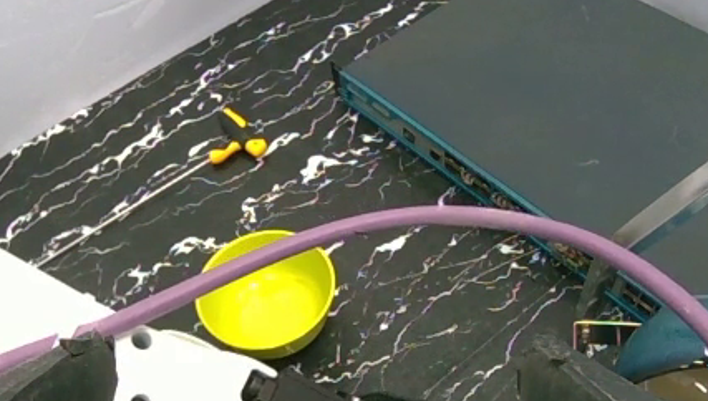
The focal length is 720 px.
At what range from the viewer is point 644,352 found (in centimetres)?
41.2

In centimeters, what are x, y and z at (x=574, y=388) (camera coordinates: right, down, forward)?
(3.5, 3.0, 11.2)

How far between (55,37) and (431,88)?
388 mm

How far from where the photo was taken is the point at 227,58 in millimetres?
845

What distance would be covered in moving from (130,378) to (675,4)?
718 millimetres

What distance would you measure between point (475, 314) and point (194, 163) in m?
0.328

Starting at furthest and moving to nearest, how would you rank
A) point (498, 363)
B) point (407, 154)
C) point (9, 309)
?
point (407, 154) > point (498, 363) > point (9, 309)

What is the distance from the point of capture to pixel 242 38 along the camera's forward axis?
0.867 meters

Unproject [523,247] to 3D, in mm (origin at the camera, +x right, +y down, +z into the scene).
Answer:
(149, 42, 634)

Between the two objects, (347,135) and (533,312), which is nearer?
(533,312)

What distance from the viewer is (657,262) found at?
560 millimetres

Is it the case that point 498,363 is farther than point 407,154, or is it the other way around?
point 407,154

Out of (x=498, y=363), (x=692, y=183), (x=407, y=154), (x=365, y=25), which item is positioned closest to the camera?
(x=692, y=183)

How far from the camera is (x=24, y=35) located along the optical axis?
72.8 cm

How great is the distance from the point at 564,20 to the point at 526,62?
0.251 feet

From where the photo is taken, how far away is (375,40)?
2.756ft

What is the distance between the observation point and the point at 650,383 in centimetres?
41.2

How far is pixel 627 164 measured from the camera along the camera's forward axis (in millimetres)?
631

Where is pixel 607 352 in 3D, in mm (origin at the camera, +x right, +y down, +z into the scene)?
(200, 120, 558)

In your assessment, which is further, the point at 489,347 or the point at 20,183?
the point at 20,183

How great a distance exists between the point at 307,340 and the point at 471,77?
0.321m

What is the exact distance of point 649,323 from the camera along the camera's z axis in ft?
1.402

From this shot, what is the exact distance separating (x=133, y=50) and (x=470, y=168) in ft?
1.362
